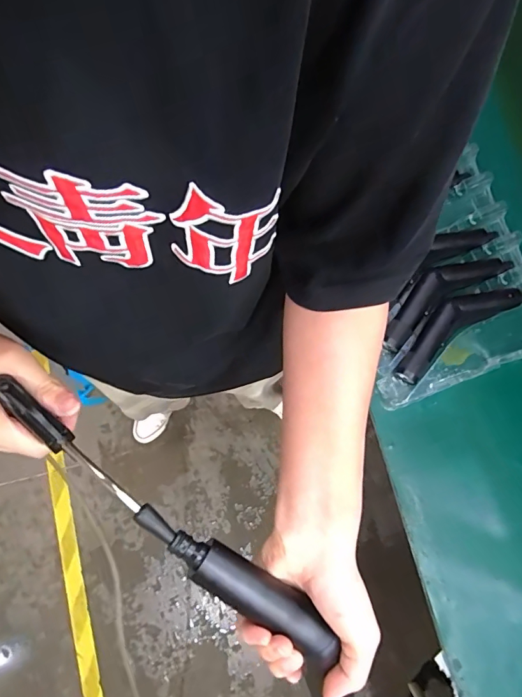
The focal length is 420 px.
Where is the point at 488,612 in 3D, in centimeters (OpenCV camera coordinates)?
(30.9, 35.9, 53.0)

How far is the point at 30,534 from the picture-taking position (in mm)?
1237

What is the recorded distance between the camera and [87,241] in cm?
25.9

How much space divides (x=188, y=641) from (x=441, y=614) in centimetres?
90.5

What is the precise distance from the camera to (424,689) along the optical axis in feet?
3.421

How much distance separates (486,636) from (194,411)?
979mm

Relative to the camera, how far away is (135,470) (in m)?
1.278

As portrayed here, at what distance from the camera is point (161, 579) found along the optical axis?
3.940ft

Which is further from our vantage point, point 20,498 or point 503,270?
point 20,498

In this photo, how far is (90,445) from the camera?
1.302 metres

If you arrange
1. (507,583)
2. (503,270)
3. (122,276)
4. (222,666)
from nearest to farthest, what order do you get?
(122,276)
(507,583)
(503,270)
(222,666)

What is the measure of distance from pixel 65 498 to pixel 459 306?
122.8 centimetres

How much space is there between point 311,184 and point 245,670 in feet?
4.301

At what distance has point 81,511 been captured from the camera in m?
1.268

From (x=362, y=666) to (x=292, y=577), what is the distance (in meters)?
0.070

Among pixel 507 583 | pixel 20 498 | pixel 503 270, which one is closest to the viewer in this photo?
pixel 507 583

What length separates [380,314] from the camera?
0.326m

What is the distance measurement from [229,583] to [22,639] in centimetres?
129.7

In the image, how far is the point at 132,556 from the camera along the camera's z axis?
1.234 meters

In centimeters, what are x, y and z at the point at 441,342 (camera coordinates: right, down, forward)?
(26.0, -0.5, 60.1)

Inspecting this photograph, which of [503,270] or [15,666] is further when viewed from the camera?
[15,666]

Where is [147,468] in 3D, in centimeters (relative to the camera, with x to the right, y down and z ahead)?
(-34.9, 37.7, 128.0)

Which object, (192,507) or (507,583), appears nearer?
(507,583)
